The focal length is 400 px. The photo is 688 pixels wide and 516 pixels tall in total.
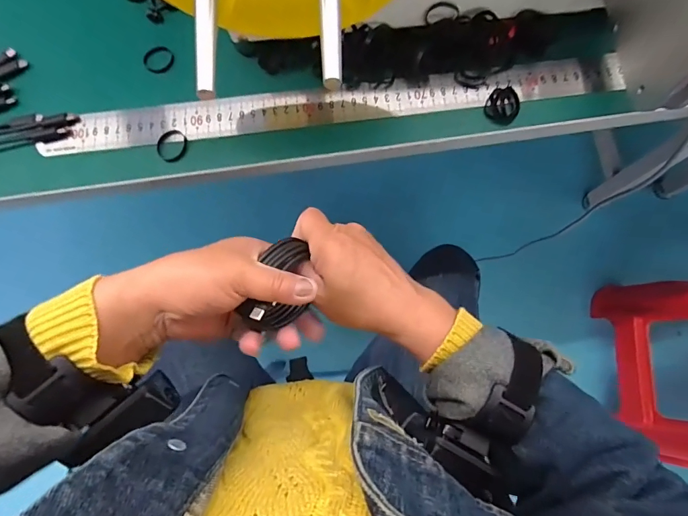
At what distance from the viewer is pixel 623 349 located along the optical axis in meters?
0.90

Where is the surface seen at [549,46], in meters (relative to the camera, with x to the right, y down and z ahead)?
(0.187, -0.192, 0.356)

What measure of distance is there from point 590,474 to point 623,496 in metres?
0.02

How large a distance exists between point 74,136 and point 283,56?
7.75 inches

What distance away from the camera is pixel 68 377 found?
225mm

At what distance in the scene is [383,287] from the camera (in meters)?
0.27

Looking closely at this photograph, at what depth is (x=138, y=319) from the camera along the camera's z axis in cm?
23.9

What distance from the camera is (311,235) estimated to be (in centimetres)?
27.9

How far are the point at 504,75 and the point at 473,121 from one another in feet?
0.17

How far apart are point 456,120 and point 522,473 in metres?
0.28

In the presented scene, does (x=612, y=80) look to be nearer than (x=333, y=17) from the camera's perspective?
No

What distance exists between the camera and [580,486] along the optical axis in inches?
9.14

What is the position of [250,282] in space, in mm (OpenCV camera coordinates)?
(-56, 15, 241)

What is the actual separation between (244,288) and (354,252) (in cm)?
7.6

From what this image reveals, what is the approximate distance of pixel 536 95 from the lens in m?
0.35

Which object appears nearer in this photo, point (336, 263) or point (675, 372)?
point (336, 263)

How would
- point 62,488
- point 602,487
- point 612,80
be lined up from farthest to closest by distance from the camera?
point 612,80 > point 602,487 > point 62,488

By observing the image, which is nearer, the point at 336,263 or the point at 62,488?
the point at 62,488

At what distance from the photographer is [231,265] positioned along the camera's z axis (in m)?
0.24

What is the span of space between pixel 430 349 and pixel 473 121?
8.28 inches

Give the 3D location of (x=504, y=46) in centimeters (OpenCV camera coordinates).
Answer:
(14.6, -19.2, 35.8)

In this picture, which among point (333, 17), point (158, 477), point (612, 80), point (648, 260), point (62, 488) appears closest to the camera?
point (62, 488)

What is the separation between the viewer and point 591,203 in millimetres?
1107
